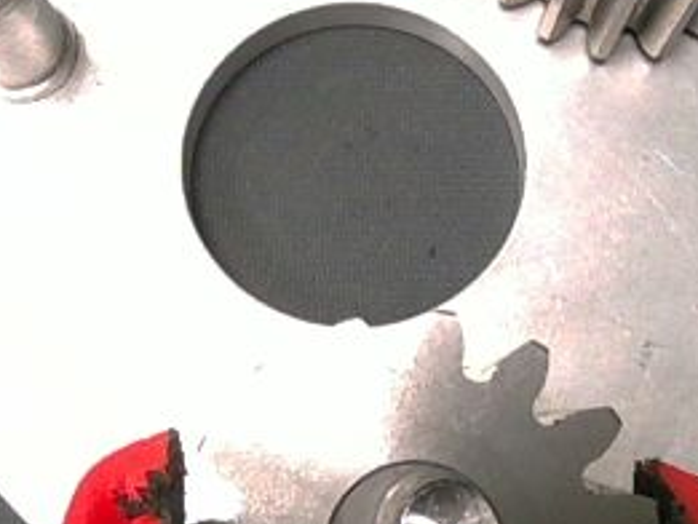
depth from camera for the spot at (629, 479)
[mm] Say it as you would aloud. one hundred thirty-nine millimetres
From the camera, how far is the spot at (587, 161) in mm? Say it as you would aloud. one hundred fifty millimetres
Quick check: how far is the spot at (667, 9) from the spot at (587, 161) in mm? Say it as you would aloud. twenty-three millimetres
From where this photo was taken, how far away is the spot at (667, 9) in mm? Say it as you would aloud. one hundred forty-two millimetres
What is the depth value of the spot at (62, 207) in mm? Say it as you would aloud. one hundred forty-nine millimetres
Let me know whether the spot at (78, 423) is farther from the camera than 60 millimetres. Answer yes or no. yes
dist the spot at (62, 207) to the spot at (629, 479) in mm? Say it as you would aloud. eighty-seven millimetres
